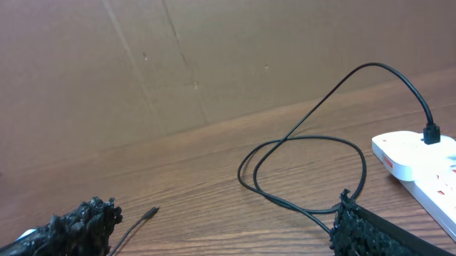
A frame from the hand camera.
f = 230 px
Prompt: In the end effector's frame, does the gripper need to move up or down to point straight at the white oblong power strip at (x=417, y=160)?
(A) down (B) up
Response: A

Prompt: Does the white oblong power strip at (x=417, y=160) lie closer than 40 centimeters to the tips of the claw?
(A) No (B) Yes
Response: B

